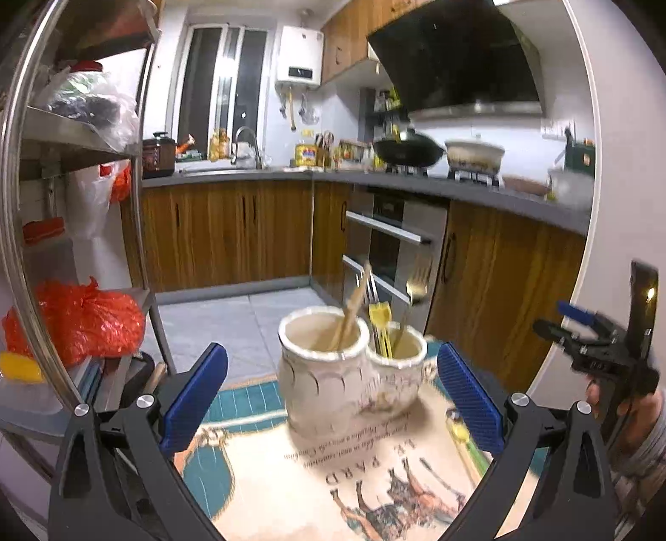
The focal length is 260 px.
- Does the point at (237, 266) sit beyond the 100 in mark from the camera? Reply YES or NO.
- NO
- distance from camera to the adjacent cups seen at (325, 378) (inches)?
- Roughly 8.3 in from the viewpoint.
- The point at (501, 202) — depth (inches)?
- Around 19.6 in.
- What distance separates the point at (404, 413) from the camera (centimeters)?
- I'd estimate 29.3 cm.
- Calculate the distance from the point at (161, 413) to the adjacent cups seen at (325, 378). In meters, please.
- Best guess: 0.166 m.
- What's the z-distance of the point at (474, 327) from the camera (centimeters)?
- 63.4 cm or so.
